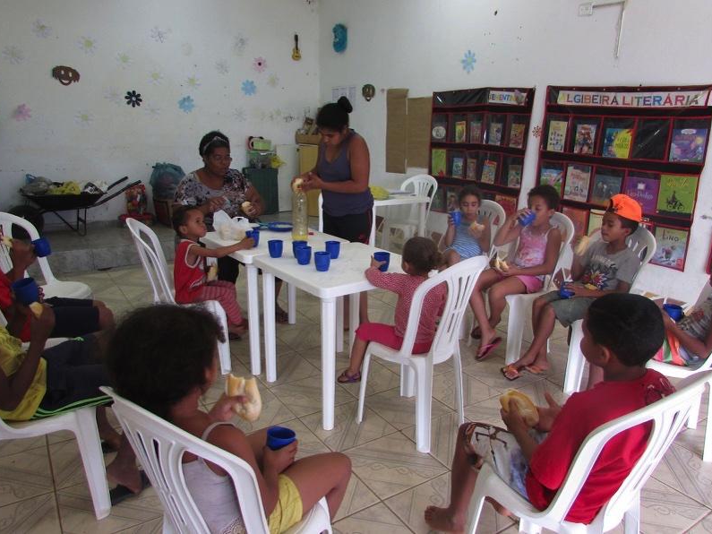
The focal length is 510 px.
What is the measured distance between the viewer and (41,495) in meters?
1.89

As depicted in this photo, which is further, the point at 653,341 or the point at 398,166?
the point at 398,166

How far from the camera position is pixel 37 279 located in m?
4.32

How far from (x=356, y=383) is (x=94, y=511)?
4.32ft

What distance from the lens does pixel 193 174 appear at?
3.25 meters

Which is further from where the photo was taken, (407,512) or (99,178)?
(99,178)

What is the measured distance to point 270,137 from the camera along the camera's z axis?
6.68 meters

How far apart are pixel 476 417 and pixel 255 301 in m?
1.24

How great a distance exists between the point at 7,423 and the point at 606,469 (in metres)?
1.71

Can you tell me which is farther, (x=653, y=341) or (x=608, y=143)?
(x=608, y=143)

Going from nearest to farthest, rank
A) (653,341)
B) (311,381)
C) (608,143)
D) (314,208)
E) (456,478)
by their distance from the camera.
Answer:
(653,341)
(456,478)
(311,381)
(608,143)
(314,208)

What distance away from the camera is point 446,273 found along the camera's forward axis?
79.0 inches

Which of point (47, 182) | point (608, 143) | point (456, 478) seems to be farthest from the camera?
point (47, 182)

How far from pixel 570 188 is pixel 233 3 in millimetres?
4494

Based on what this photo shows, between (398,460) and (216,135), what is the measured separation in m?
2.16

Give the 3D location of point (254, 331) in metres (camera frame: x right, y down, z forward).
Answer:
(-0.55, 0.35, 2.76)

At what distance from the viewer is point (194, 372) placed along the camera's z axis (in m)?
1.11

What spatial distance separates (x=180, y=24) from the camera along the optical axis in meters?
5.78

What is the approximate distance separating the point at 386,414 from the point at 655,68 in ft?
9.29

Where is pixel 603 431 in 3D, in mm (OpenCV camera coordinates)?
(533, 355, 1117)

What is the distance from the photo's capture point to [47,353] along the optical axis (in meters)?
1.79

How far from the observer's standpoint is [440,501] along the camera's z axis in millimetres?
1884

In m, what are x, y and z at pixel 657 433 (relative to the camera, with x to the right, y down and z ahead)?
(0.68, 0.37, 1.16)
